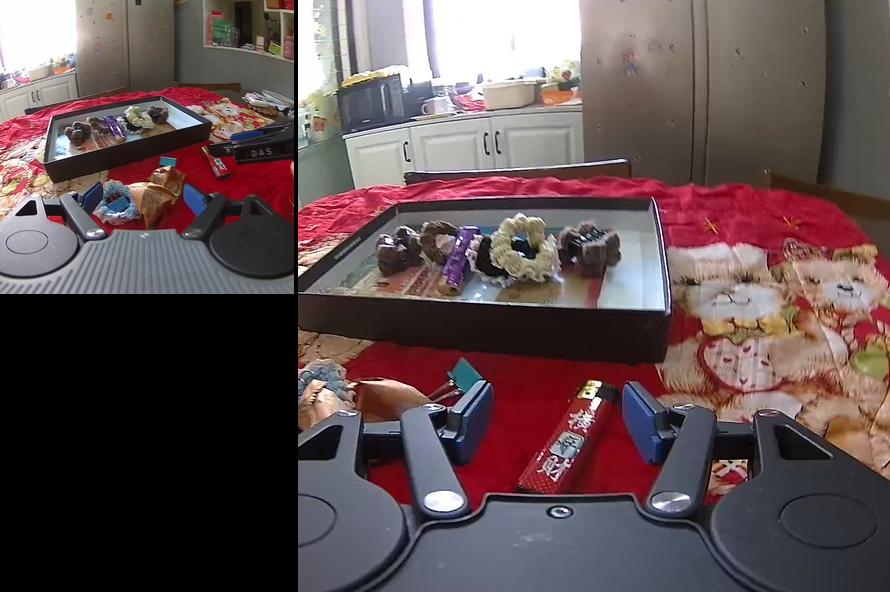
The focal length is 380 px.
viewer distance to the red stick-shaped packet at (570, 438): 190 mm
the purple wrapped bar at (458, 259) camera distance: 329 mm
closest between the spot at (732, 444) and the spot at (838, 105): The spot at (732, 444)
the spot at (652, 173) range from camera: 1359 mm
distance from camera to the spot at (575, 461): 179 mm
camera range to the spot at (685, 426): 86 mm
range the spot at (615, 120) to the purple wrapped bar at (458, 259): 1131 mm
the spot at (749, 178) camera distance: 1316 mm
